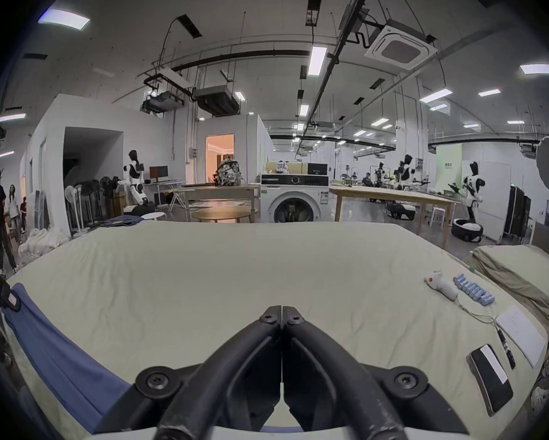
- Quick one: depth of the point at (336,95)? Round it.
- Relative to the camera, the point at (336,95) sits at a depth of 7.27 meters.
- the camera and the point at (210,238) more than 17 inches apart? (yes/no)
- yes
